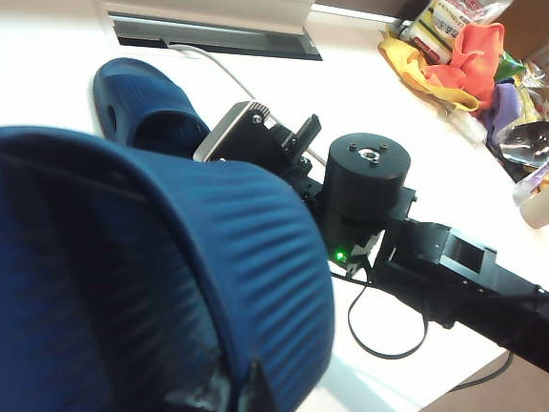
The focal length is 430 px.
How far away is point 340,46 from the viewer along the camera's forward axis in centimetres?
85.7

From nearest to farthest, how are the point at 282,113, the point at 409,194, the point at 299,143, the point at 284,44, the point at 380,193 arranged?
the point at 380,193 < the point at 409,194 < the point at 299,143 < the point at 282,113 < the point at 284,44

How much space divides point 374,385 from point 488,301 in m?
0.22

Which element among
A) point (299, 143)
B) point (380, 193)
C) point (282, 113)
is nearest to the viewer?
point (380, 193)

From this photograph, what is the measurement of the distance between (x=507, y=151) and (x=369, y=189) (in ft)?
2.40

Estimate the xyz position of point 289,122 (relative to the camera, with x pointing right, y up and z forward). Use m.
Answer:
(0.023, 0.129, 0.667)

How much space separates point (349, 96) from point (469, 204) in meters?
0.29

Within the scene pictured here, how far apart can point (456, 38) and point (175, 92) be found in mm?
634

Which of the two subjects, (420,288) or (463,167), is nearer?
(420,288)

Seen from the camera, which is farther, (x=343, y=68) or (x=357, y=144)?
(x=343, y=68)

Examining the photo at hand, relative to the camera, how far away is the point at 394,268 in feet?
1.12

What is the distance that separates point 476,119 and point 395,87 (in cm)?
18.6

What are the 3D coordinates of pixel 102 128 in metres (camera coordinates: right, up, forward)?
(-0.201, 0.091, 0.508)

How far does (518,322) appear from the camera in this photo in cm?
32.7

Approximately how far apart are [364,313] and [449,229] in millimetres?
219

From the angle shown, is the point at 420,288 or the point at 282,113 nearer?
the point at 420,288

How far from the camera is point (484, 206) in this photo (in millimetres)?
787

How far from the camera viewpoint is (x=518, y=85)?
0.88 meters

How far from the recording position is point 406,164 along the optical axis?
0.32 metres

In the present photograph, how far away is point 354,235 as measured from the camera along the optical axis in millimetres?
341

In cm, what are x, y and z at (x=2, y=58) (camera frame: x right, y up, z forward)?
(-31.1, 16.9, 49.7)

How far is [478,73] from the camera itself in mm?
864

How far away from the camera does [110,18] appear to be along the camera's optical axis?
0.61 metres
